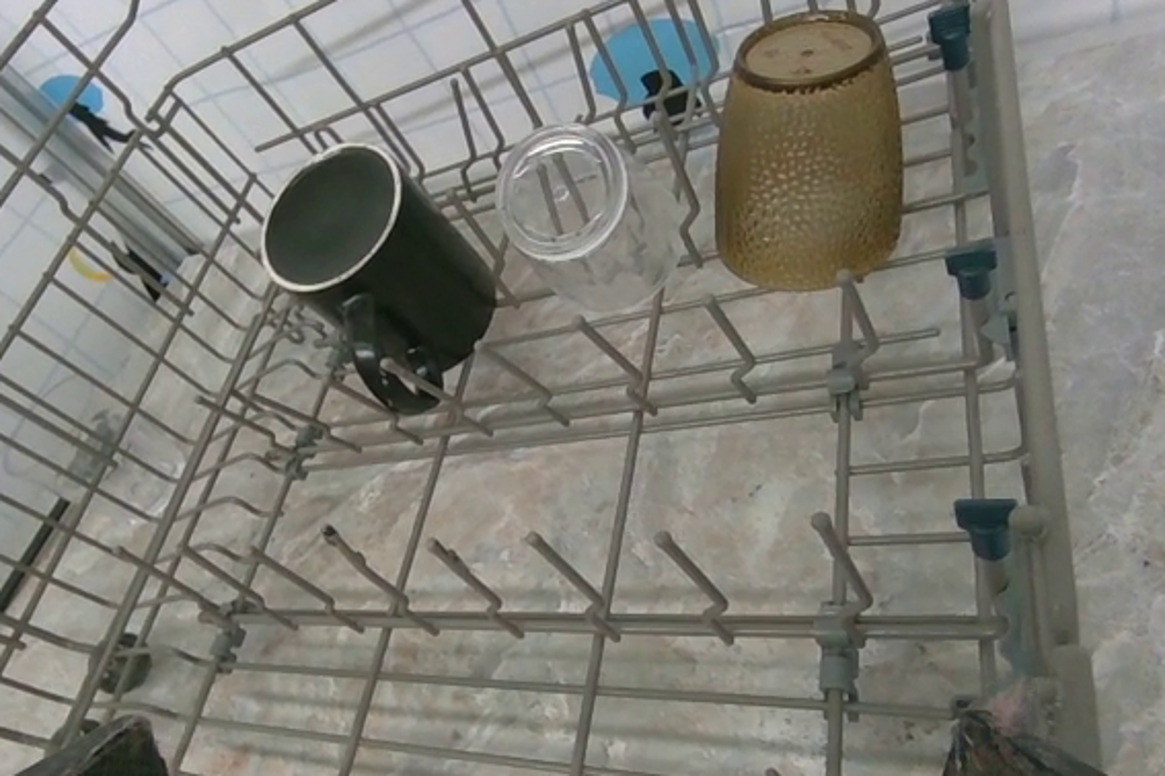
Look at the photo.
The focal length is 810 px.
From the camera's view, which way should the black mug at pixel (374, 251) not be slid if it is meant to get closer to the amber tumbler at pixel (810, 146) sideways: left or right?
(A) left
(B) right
(A) left
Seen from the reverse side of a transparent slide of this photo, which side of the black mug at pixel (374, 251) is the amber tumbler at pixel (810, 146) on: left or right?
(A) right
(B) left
(B) left
